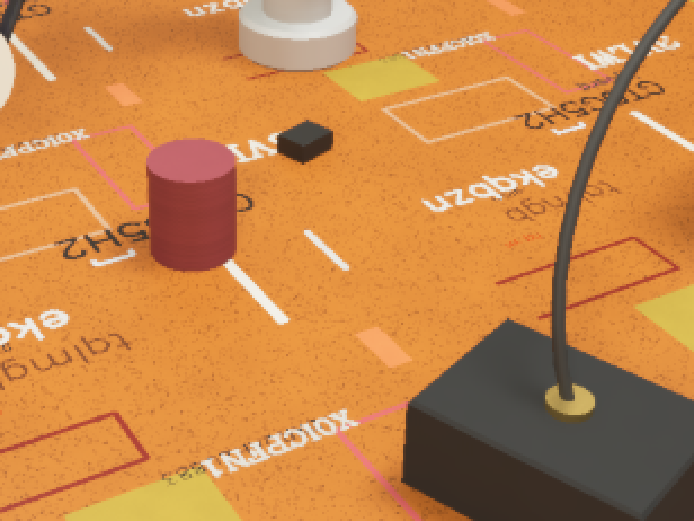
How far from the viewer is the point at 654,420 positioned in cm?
70.0

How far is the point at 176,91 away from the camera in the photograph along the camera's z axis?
110.3 cm

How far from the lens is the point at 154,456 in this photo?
0.75m

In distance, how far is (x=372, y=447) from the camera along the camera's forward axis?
761 mm
